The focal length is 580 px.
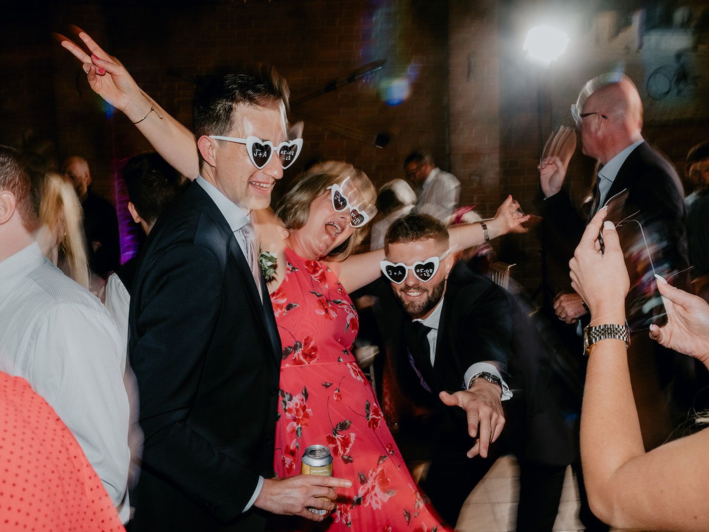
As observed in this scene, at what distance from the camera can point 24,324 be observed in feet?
4.19

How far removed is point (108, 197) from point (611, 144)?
6275mm

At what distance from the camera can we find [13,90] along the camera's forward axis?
7632mm

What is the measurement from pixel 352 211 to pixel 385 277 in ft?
1.16

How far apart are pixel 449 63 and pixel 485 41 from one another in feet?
1.57

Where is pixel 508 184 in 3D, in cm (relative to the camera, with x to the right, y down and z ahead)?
(191, -101, 711)

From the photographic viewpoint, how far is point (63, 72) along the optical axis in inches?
280

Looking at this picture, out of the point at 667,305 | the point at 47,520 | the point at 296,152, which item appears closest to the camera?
the point at 47,520

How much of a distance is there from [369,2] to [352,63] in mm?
776

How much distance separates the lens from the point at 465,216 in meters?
4.27

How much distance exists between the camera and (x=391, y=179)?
7.31 meters

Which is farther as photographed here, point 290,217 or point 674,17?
point 674,17

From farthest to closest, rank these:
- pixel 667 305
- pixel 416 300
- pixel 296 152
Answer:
pixel 416 300 > pixel 296 152 > pixel 667 305

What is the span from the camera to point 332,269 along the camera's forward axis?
278 cm

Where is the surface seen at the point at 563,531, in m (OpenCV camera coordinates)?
(1.16, 1.48, 3.18)

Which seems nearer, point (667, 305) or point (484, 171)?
point (667, 305)

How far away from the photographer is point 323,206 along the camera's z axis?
103 inches

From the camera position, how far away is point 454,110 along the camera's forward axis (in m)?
6.93

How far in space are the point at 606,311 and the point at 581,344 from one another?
6.00ft

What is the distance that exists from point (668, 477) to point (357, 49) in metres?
7.03

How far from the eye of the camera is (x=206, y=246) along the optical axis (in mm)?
1526

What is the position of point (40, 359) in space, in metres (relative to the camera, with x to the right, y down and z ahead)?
(-0.67, 0.20, 1.25)
